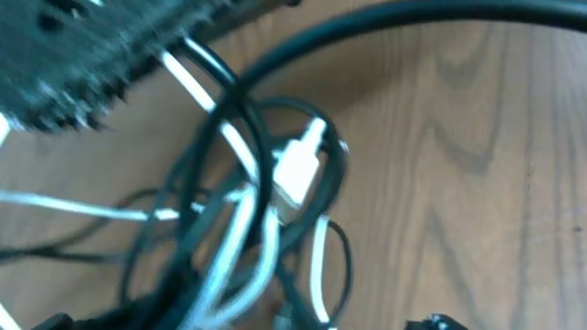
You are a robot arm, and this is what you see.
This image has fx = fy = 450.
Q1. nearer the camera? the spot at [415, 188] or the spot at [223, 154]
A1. the spot at [415, 188]

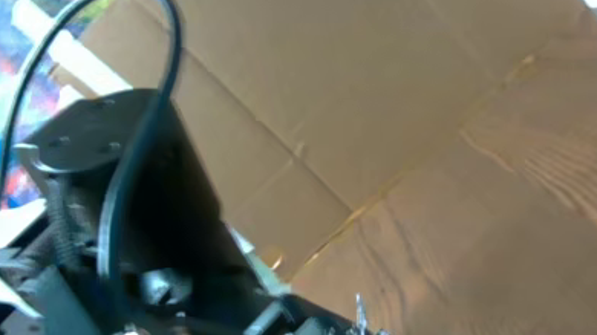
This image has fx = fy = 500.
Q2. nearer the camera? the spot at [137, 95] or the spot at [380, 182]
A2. the spot at [137, 95]

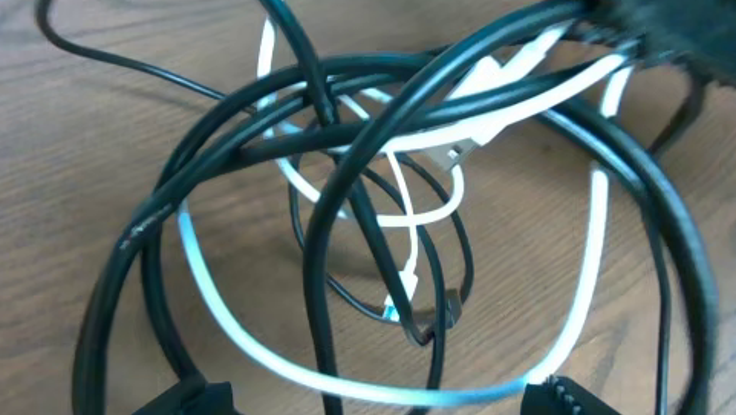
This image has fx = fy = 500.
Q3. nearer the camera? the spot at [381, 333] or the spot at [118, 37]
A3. the spot at [381, 333]

